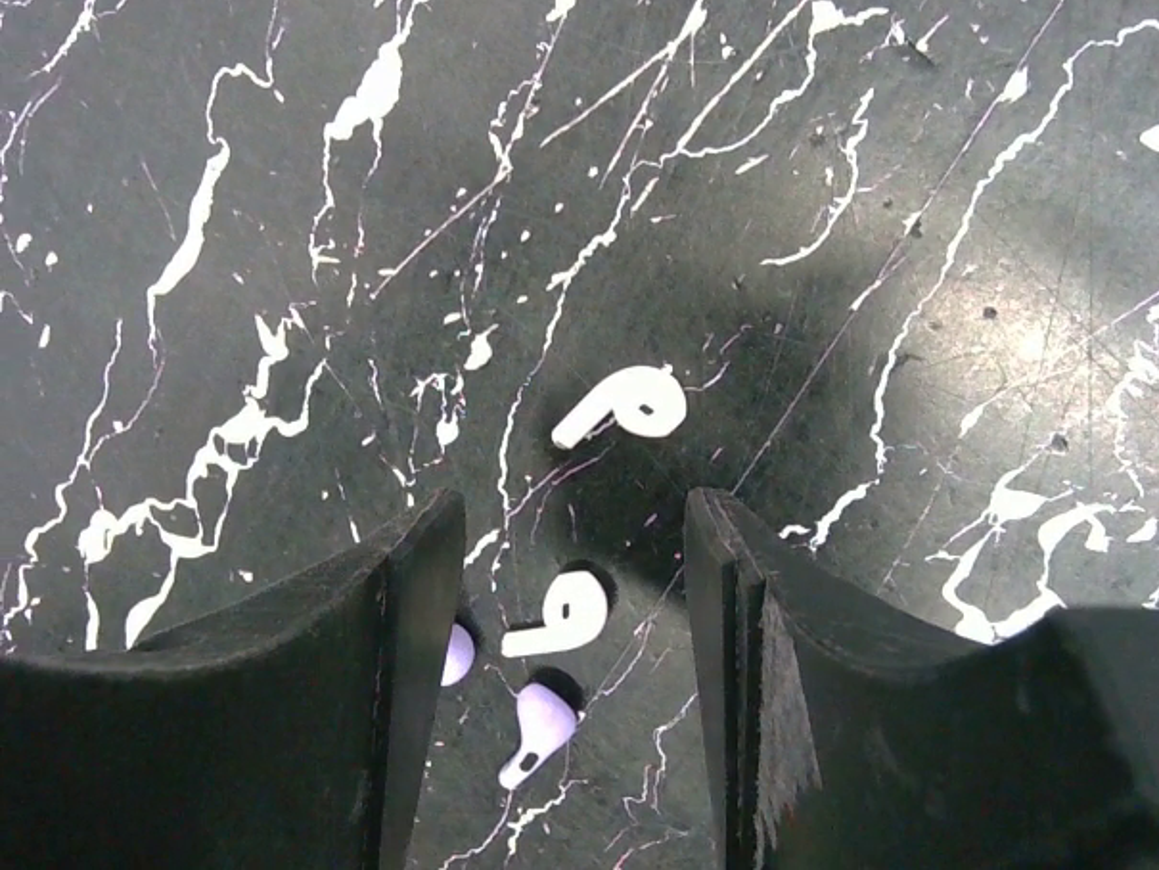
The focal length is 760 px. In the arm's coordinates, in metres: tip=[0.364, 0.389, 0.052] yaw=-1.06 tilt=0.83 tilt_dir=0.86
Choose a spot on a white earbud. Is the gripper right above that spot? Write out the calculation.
White earbud: at (644, 399)
Where the gripper would land: (623, 473)
Offset right in the image ≈ 0.007 m
Offset up in the image ≈ 0.018 m
Image right, in the arm's axes = (cos(yaw), sin(yaw)) = (cos(-1.06), sin(-1.06)) = (0.489, -0.872)
Image up, in the arm's axes = (-sin(yaw), cos(yaw)) = (0.872, 0.489)
Move = offset right × image right + offset up × image up = 0.007 × (0.489, -0.872) + 0.018 × (0.872, 0.489) = (0.019, 0.003) m
Target = tip + move = (0.364, 0.389) + (0.019, 0.003) = (0.383, 0.392) m
Distance to move = √(0.019² + 0.003²) = 0.019 m
Lined up (within 0.02 m)? 0.019 < 0.02, so yes
